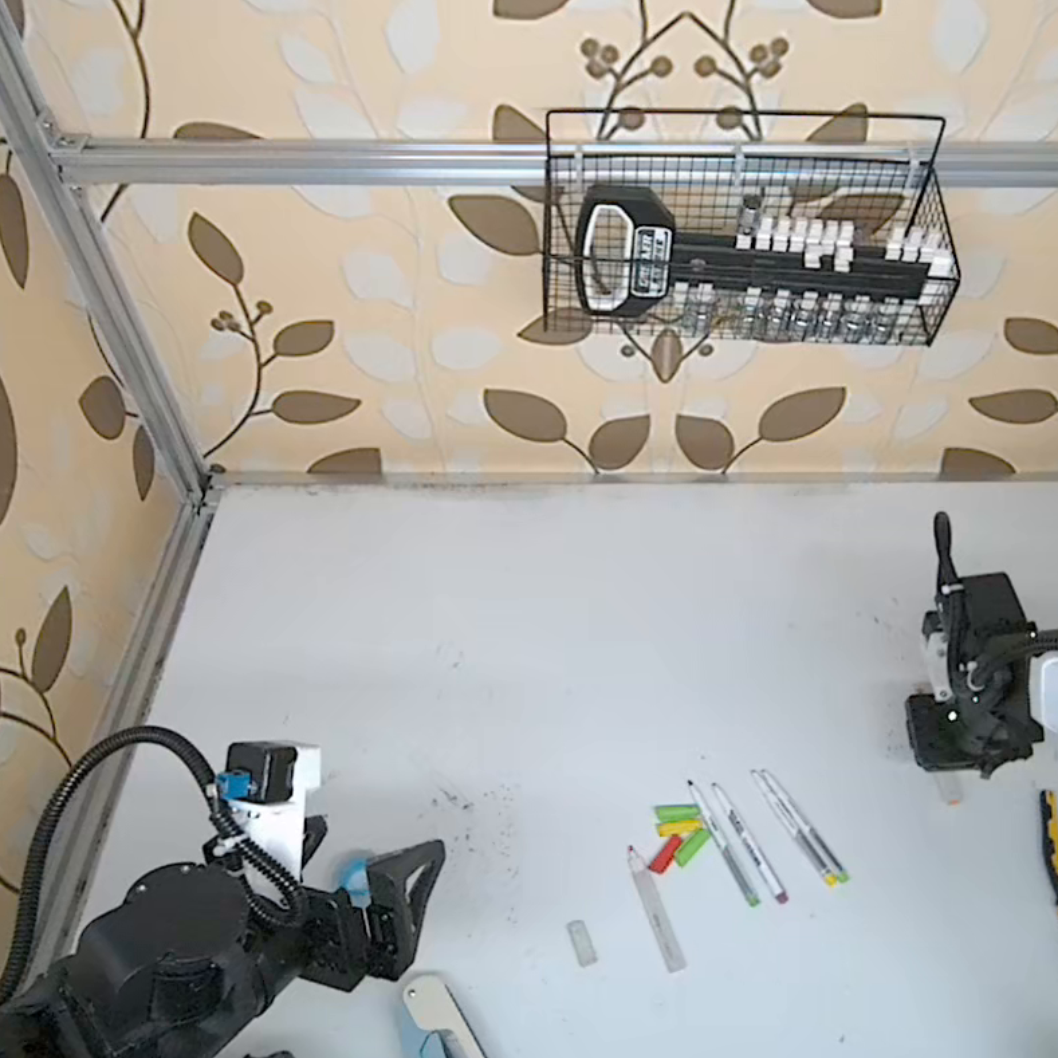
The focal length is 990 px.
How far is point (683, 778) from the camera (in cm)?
97.1
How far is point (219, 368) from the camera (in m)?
1.16
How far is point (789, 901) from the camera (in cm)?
89.3
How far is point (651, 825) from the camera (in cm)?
94.1
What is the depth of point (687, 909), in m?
0.89
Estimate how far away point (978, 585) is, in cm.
80.5
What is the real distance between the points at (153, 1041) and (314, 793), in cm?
15.0
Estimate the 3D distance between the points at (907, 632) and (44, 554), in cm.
90.1
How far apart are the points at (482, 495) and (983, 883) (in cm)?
71.4
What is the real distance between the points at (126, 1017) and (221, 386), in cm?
88.9
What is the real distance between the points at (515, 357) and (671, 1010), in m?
0.71
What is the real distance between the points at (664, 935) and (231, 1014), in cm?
47.1
